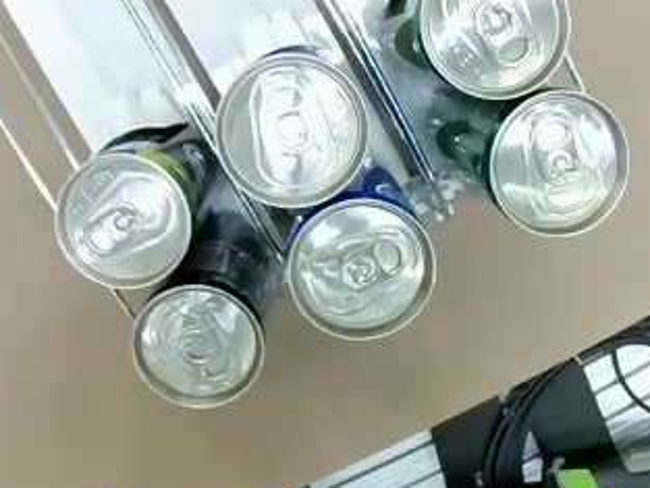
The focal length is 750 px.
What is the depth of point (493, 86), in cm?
23.8
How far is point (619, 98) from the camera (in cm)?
37.4
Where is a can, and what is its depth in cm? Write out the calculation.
Location: (293, 127)
Edge pixels: (237, 185), (347, 75)
Span in the image = sqrt((347 - 237)**2 + (185 - 75)**2) = 156 px
Physical span ~ 5.2 cm
Depth = focal length * physical span / span in the image = 750 * 5.2 / 156 = 25.0 cm
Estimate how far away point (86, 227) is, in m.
0.275
